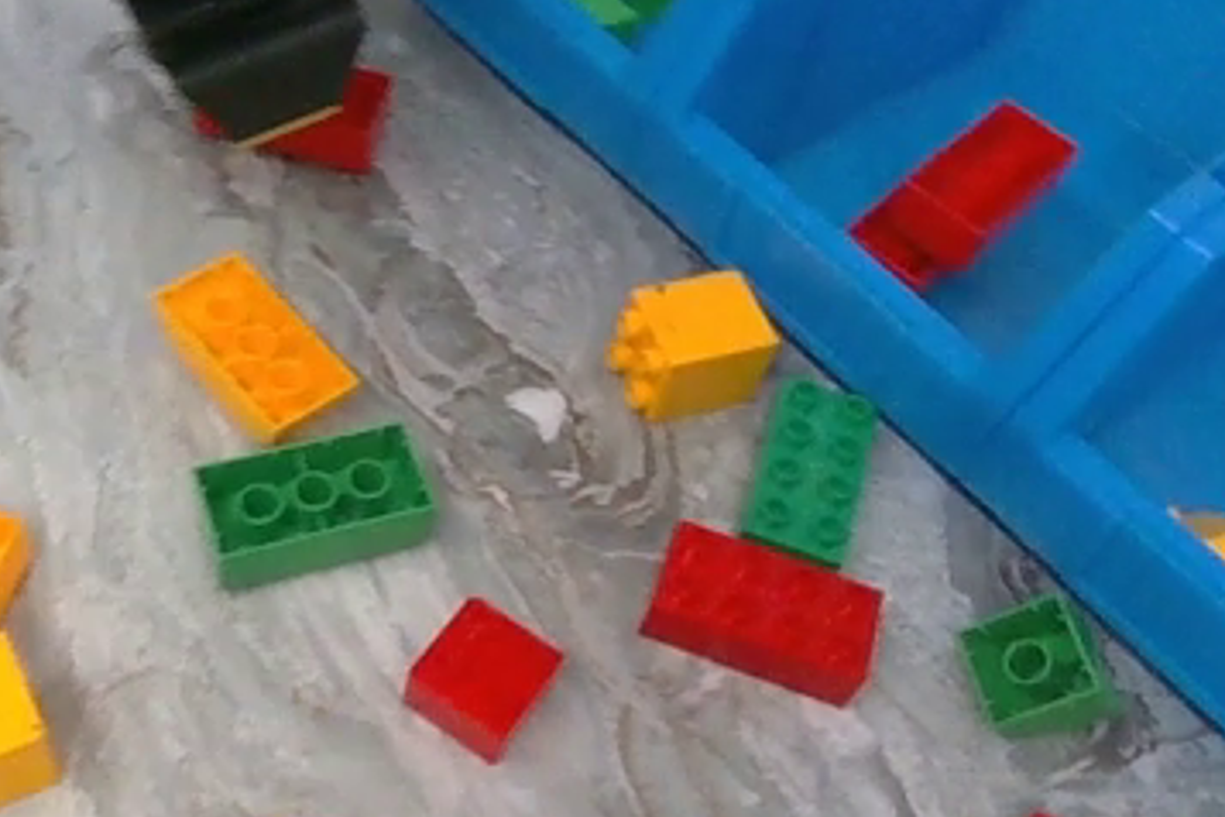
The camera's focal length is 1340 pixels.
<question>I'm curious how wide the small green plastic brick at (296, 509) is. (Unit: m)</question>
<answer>The physical width of the small green plastic brick at (296, 509) comes out to 0.037 m.</answer>
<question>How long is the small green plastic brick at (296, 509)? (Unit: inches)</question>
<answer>A ruler laid along the small green plastic brick at (296, 509) would read about 2.5 in.</answer>
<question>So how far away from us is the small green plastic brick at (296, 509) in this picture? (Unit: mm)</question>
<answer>The small green plastic brick at (296, 509) sits 380 mm from the camera.</answer>
